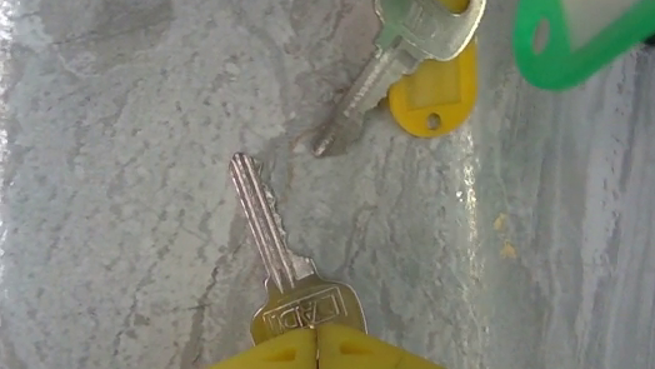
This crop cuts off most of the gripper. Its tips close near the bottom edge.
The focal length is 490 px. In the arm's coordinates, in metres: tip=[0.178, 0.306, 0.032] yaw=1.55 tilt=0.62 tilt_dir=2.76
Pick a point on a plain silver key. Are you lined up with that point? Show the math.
Plain silver key: at (280, 255)
Spot straight below the gripper: (298, 335)
Gap right in the picture ≈ -0.003 m
Gap up in the picture ≈ 0.018 m
Picture right, in the arm's axes = (cos(yaw), sin(yaw)) = (cos(1.55), sin(1.55)) = (0.021, 1.000)
Picture up, in the arm's axes = (-sin(yaw), cos(yaw)) = (-1.000, 0.021)
Move = gap right * picture right + gap up * picture up = -0.003 * (0.021, 1.000) + 0.018 * (-1.000, 0.021) = (-0.018, -0.003) m
Target = tip + move = (0.178, 0.306) + (-0.018, -0.003) = (0.160, 0.303) m
Distance to move = sqrt((-0.018)^2 + (-0.003)^2) = 0.018 m
Lined up (within 0.02 m)? 0.018 < 0.02, so yes
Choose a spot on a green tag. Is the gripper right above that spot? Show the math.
Green tag: at (591, 23)
Spot straight below the gripper: (298, 335)
Gap right in the picture ≈ 0.025 m
Gap up in the picture ≈ 0.049 m
Picture right, in the arm's axes = (cos(yaw), sin(yaw)) = (cos(1.55), sin(1.55)) = (0.021, 1.000)
Picture up, in the arm's axes = (-sin(yaw), cos(yaw)) = (-1.000, 0.021)
Move = gap right * picture right + gap up * picture up = 0.025 * (0.021, 1.000) + 0.049 * (-1.000, 0.021) = (-0.048, 0.026) m
Target = tip + move = (0.178, 0.306) + (-0.048, 0.026) = (0.130, 0.332) m
Distance to move = sqrt((-0.048)^2 + 0.026^2) = 0.055 m
Lined up (within 0.02 m)? 0.055 >= 0.02, so no
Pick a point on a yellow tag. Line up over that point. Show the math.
Yellow tag: at (435, 96)
Spot straight below the gripper: (298, 335)
Gap right in the picture ≈ 0.033 m
Gap up in the picture ≈ 0.055 m
Picture right, in the arm's axes = (cos(yaw), sin(yaw)) = (cos(1.55), sin(1.55)) = (0.021, 1.000)
Picture up, in the arm's axes = (-sin(yaw), cos(yaw)) = (-1.000, 0.021)
Move = gap right * picture right + gap up * picture up = 0.033 * (0.021, 1.000) + 0.055 * (-1.000, 0.021) = (-0.054, 0.034) m
Target = tip + move = (0.178, 0.306) + (-0.054, 0.034) = (0.124, 0.340) m
Distance to move = sqrt((-0.054)^2 + 0.034^2) = 0.064 m
Lined up to begin with (within 0.02 m)? 0.064 >= 0.02, so no
